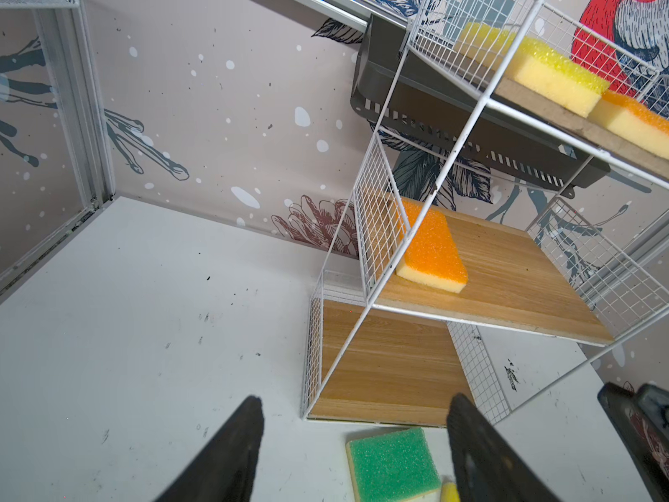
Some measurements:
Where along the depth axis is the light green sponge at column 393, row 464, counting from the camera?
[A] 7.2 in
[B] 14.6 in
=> B
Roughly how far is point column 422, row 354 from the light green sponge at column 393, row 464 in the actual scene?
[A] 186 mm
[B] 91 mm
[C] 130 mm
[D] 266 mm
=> A
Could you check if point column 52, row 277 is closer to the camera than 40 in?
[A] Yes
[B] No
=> A
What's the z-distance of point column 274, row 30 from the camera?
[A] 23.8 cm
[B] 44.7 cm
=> B
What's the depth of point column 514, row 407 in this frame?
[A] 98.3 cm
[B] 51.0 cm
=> B
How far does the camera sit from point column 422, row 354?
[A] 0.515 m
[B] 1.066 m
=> A
